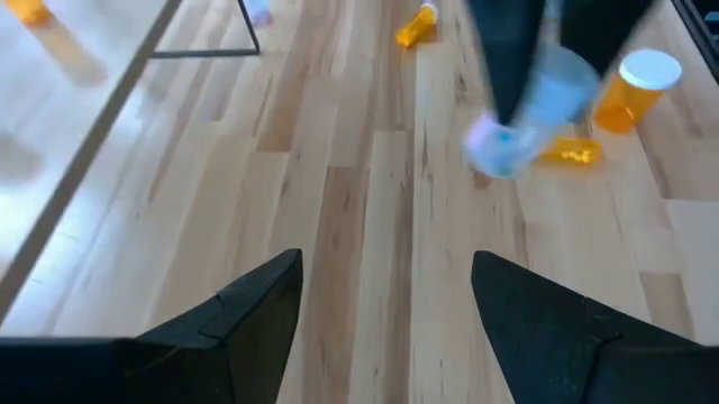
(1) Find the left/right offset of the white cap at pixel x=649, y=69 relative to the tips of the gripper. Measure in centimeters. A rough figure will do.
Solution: Looks like 25 cm right.
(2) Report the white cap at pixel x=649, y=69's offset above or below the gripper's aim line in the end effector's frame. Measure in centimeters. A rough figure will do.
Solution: Move 6 cm up.
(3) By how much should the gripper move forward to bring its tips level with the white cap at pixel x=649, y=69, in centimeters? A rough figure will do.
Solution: 25 cm.
